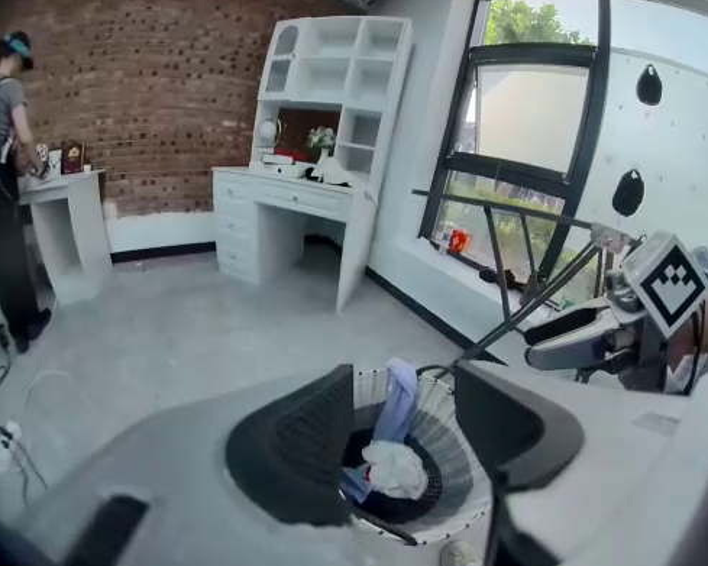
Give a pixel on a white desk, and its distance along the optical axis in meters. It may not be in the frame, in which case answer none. [291, 203], 1.16 metres
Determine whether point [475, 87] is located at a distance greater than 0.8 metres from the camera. Yes.
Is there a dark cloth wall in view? No.
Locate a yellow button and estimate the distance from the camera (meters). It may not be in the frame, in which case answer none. none
